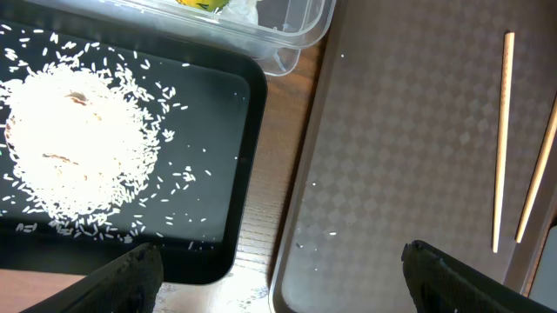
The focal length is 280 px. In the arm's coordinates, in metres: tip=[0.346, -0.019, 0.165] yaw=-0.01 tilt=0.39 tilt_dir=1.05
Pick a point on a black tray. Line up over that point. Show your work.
Black tray: at (221, 85)
Where the gripper would land: (243, 172)
Error right in the picture ~ -0.019 m
Error up in the picture ~ 0.077 m
Picture right, in the arm's axes = (cos(yaw), sin(yaw)) = (cos(-0.01), sin(-0.01)) = (1.000, -0.010)
Picture up, in the arm's axes = (-sin(yaw), cos(yaw)) = (0.010, 1.000)
Move = error right * picture right + error up * picture up = -0.019 * (1.000, -0.010) + 0.077 * (0.010, 1.000) = (-0.018, 0.077) m
Target = tip + move = (0.346, -0.019) + (-0.018, 0.077) = (0.328, 0.058) m
Distance to move = sqrt((-0.018)**2 + 0.077**2) = 0.079 m
Lined up already (within 0.02 m)? 0.079 >= 0.02, so no
